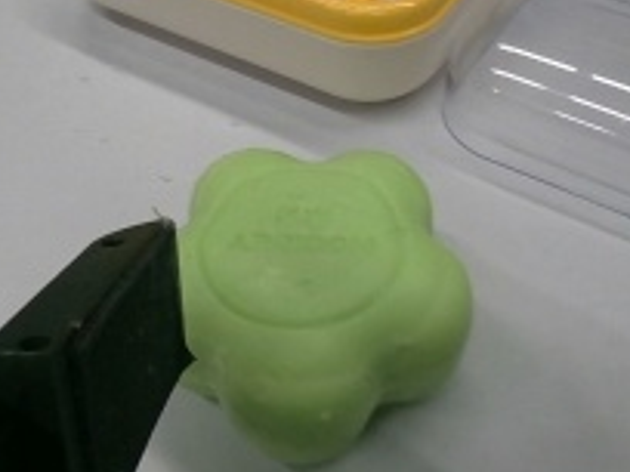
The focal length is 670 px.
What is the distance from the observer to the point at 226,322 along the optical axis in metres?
0.119

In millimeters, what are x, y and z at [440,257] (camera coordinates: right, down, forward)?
(24, 4, 125)

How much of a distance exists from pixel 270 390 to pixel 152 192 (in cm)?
8.6

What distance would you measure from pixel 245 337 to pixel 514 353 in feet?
0.214

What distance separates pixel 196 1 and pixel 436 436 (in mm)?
135

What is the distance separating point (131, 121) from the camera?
0.201 meters

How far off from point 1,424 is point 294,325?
56mm

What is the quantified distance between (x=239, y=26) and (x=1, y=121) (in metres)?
0.076

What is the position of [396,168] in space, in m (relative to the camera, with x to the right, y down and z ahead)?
(0.017, -0.014, 0.139)

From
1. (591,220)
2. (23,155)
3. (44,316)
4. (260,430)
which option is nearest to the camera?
(44,316)

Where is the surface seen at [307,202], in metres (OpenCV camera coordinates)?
(-0.001, -0.007, 0.131)

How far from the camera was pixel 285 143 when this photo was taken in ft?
0.629

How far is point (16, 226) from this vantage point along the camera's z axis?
17.8 centimetres

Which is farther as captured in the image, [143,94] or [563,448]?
[143,94]

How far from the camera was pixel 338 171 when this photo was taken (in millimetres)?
137

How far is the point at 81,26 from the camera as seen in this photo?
0.231 m

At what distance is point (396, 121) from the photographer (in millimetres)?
194

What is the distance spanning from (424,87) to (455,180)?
3.8 cm

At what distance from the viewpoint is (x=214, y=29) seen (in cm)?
19.8

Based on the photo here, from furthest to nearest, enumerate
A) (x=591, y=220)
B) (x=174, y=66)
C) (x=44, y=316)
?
(x=174, y=66)
(x=591, y=220)
(x=44, y=316)

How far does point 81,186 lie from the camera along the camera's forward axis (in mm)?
186

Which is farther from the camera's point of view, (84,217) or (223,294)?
(84,217)

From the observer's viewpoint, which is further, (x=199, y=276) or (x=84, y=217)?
(x=84, y=217)
